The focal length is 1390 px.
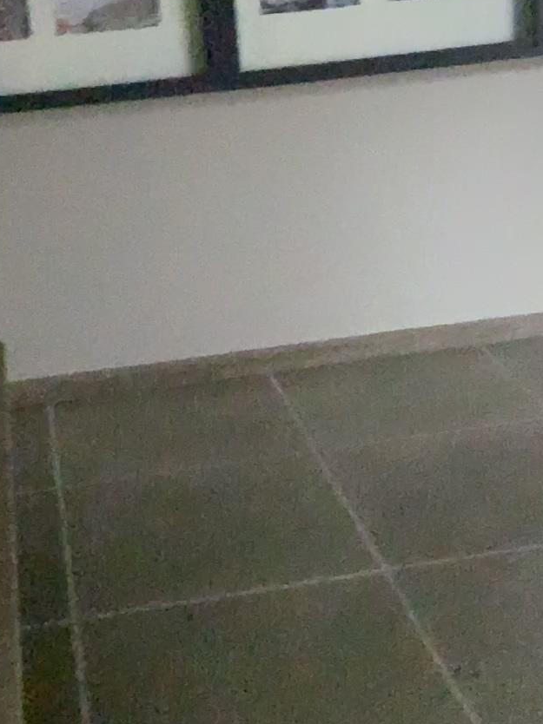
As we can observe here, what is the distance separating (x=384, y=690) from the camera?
2.59 m

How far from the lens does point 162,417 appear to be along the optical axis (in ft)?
13.1

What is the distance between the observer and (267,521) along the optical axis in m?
3.30

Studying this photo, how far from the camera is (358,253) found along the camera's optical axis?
168 inches

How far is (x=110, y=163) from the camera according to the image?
13.2ft

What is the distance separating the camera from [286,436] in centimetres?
379

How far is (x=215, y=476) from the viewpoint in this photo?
3564 millimetres

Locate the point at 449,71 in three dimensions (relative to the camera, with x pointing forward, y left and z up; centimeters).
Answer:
(412, -53, 86)

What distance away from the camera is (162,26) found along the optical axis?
390cm

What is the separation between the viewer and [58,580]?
306cm
